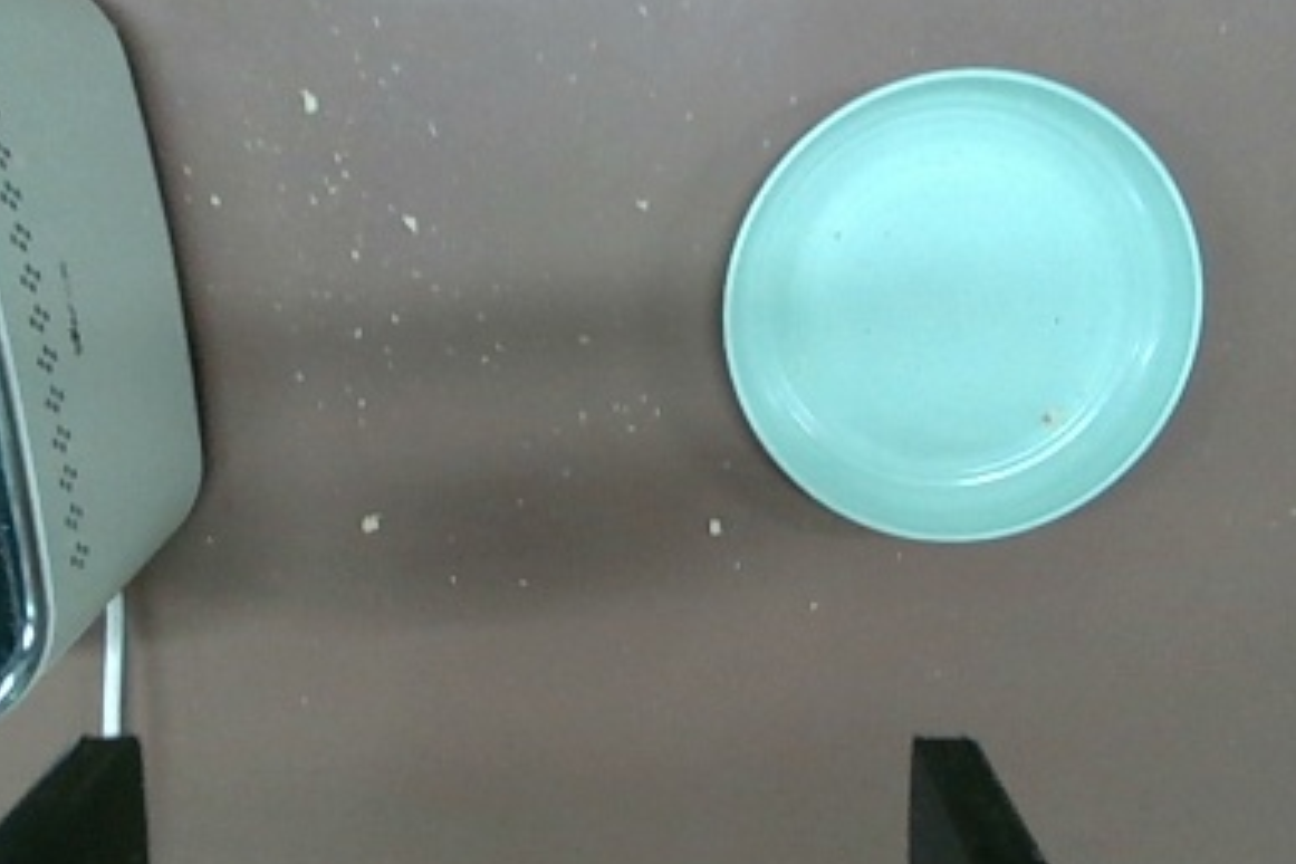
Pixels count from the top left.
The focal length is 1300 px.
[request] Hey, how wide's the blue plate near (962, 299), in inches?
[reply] approx. 7.8 in
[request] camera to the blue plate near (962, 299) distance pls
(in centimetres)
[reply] approx. 55.1 cm
